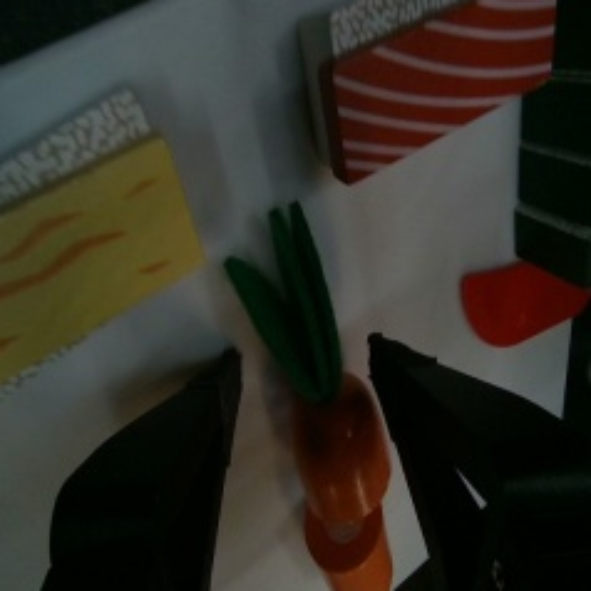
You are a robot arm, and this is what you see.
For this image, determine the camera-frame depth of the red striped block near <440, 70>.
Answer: Around 10.0 cm
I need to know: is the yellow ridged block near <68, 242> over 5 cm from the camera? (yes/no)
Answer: Yes
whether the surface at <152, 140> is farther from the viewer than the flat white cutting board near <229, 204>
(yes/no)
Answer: No
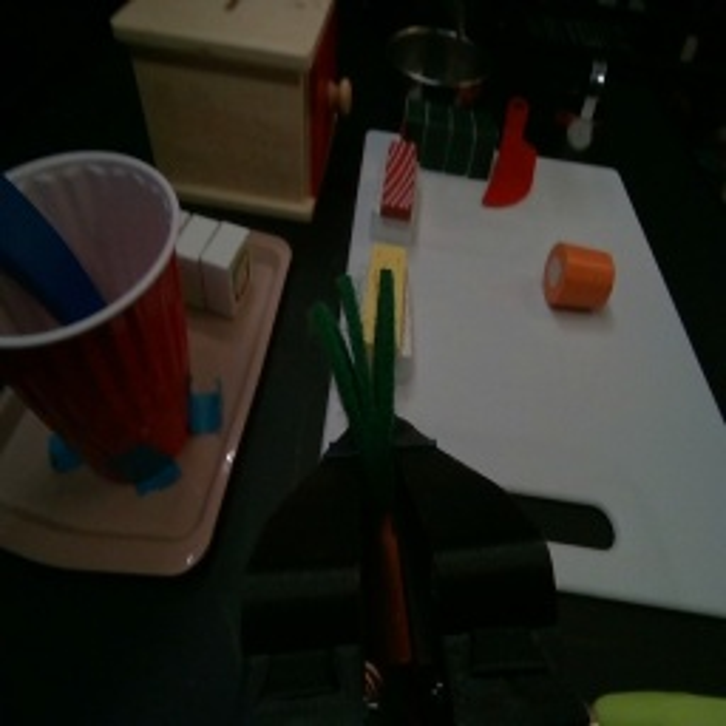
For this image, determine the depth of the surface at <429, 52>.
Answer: Around 49.7 cm
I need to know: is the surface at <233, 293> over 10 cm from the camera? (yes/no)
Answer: Yes
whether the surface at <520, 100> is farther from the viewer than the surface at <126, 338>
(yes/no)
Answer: Yes
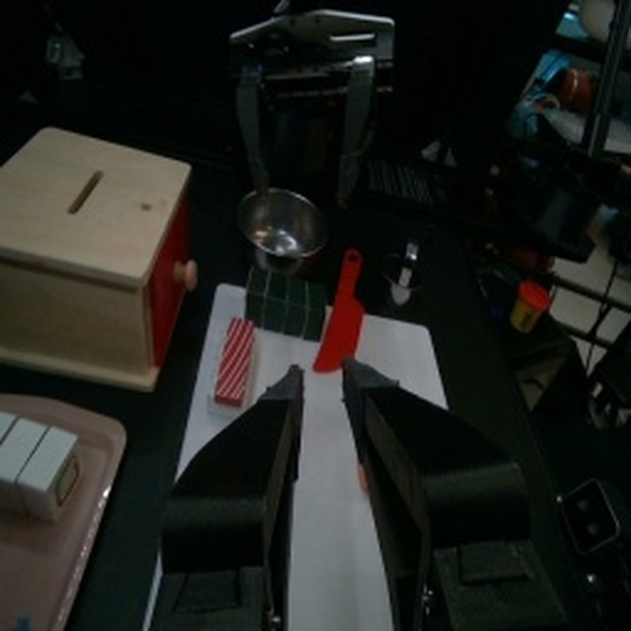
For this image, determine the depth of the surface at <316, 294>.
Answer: Around 41.9 cm
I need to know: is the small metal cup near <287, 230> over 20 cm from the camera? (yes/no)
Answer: Yes
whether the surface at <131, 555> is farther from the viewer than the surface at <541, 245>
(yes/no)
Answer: No
